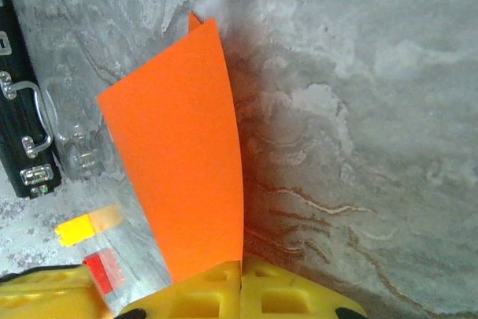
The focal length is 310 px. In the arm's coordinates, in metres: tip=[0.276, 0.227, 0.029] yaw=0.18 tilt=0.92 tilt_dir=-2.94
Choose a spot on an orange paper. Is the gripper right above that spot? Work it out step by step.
Orange paper: pixel (168, 114)
Going straight down, the gripper lands at: (273, 254)
Offset right in the picture ≈ -0.051 m
Offset up in the picture ≈ 0.037 m
Picture right, in the arm's axes = (cos(yaw), sin(yaw)) = (cos(0.18), sin(0.18)) = (0.984, 0.179)
Picture up, in the arm's axes = (-sin(yaw), cos(yaw)) = (-0.179, 0.984)
Move = offset right × picture right + offset up × picture up = -0.051 × (0.984, 0.179) + 0.037 × (-0.179, 0.984) = (-0.057, 0.027) m
Target = tip + move = (0.276, 0.227) + (-0.057, 0.027) = (0.219, 0.254) m
Length of the move = √((-0.057)² + 0.027²) = 0.063 m
Lined up (within 0.02 m)? 0.063 ≥ 0.02, so no
